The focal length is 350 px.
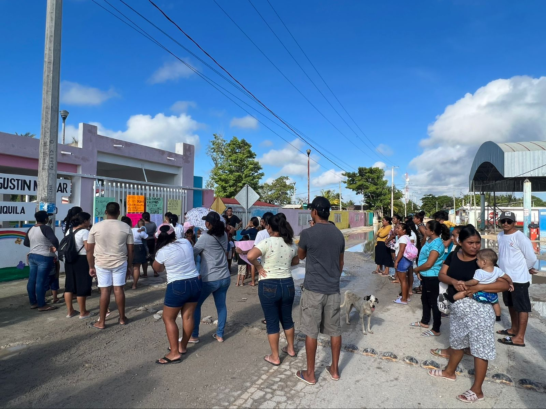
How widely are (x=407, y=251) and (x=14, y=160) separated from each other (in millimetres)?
10161

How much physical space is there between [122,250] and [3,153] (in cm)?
651

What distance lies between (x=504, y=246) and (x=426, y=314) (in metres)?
1.50

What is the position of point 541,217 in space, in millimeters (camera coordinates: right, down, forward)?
(17703, 832, 23219)

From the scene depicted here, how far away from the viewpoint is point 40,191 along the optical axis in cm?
669

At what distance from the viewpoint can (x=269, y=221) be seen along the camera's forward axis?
4.08m

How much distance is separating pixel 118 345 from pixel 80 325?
1146 mm

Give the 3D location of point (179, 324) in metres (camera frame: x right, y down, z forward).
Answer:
(-1.44, 1.85, 5.42)

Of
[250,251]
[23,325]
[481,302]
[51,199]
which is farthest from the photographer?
[51,199]

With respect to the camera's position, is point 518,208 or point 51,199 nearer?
point 51,199

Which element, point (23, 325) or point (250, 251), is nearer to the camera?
point (250, 251)

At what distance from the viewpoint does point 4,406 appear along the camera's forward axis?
3.19 m

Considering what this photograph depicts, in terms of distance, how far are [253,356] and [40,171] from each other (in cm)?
550

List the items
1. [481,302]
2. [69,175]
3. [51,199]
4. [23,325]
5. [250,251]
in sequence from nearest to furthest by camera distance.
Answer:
[481,302], [250,251], [23,325], [51,199], [69,175]

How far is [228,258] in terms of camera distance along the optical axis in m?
6.46

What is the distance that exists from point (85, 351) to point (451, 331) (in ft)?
14.0

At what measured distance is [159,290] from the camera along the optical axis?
774cm

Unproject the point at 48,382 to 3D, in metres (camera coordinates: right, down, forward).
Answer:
(-2.32, 1.84, 3.62)

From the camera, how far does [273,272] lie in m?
4.00

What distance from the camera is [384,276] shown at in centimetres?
1001

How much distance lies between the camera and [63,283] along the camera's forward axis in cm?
809

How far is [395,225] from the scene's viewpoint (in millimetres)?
7750

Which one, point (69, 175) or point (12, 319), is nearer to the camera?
point (12, 319)
